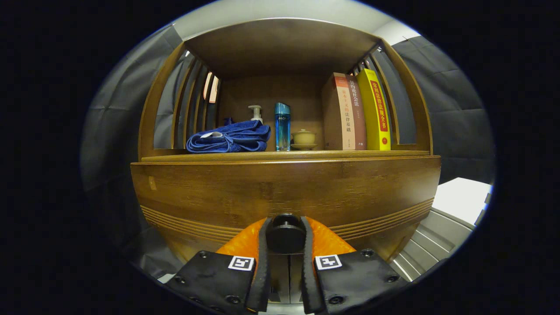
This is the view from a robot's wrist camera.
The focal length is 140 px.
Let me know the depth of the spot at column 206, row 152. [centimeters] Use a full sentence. The spot at column 206, row 152 sits 29 cm from the camera.
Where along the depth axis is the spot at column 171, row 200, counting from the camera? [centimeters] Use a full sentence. The camera sees the spot at column 171, row 200 at a depth of 16 cm.
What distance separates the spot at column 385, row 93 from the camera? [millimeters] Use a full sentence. Measured from the camera, the spot at column 385, row 93 is 276 mm away.
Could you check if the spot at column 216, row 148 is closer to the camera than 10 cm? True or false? False.
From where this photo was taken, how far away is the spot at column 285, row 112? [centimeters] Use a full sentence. The estimated depth of the spot at column 285, row 112 from the camera is 47 cm.
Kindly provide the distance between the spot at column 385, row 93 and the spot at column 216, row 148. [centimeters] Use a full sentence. In the real scene, the spot at column 385, row 93 and the spot at column 216, row 148 are separated by 47 cm, point to point.
